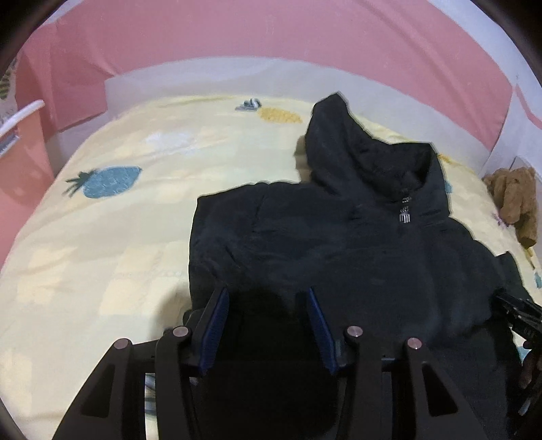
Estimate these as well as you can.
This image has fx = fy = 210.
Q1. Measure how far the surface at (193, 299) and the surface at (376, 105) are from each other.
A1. 0.739 meters

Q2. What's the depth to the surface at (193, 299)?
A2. 0.129 meters

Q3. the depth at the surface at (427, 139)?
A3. 0.616 meters

